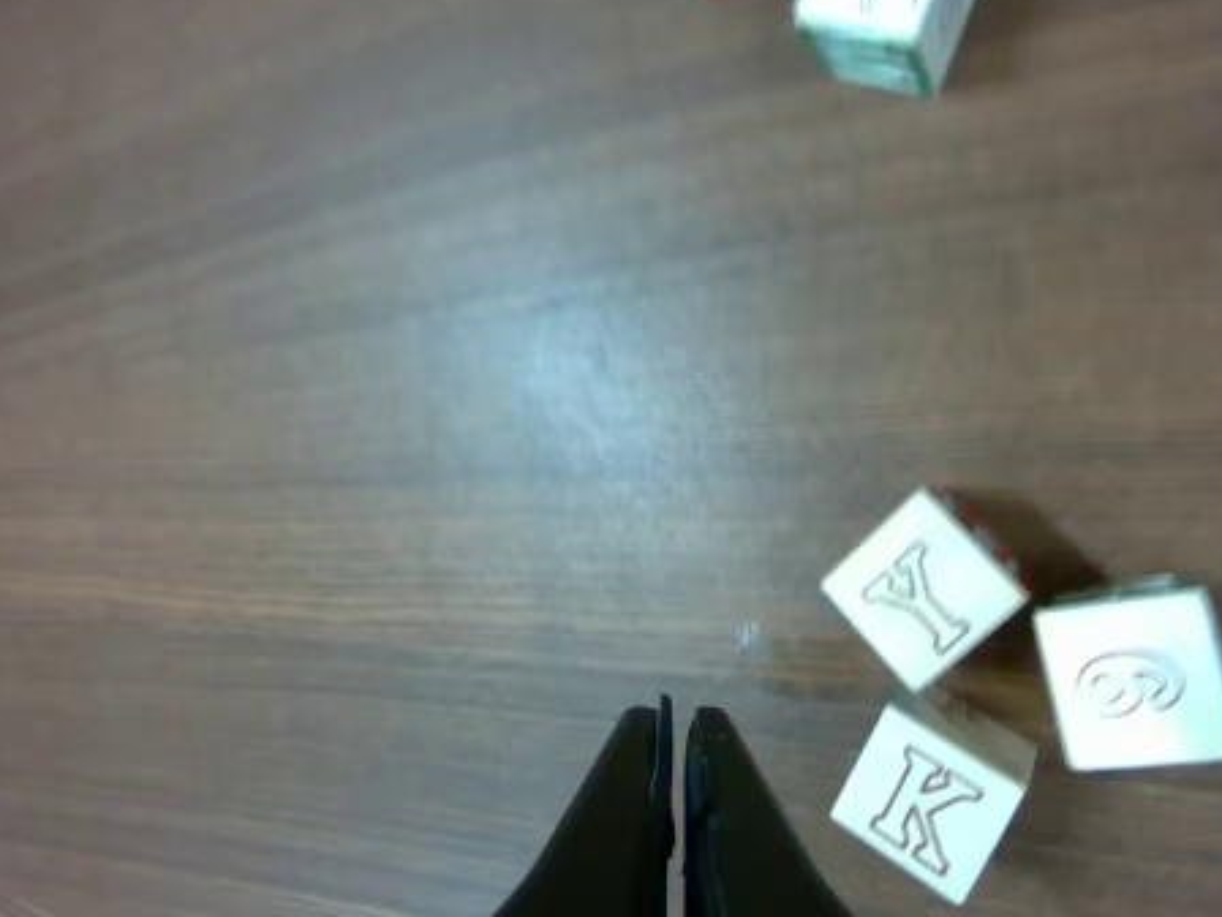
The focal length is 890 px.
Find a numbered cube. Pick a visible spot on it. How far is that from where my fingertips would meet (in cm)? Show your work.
Where the fingertips would meet: at (675, 749), depth ≈ 9.5 cm
Numbered cube: at (1136, 668), depth ≈ 16.1 cm
Forward = object depth − fingertip depth = 16.1 − 9.5 = 6.6 cm
Right of the fingertips ≈ 8.4 cm
Down from the fingertips ≈ 1.0 cm
Distance = √(forward² + right² + down²) = √(6.6² + 8.4² + 1.0²) = 10.7 cm
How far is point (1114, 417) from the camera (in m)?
0.191
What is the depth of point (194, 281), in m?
0.325
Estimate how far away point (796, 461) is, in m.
0.222
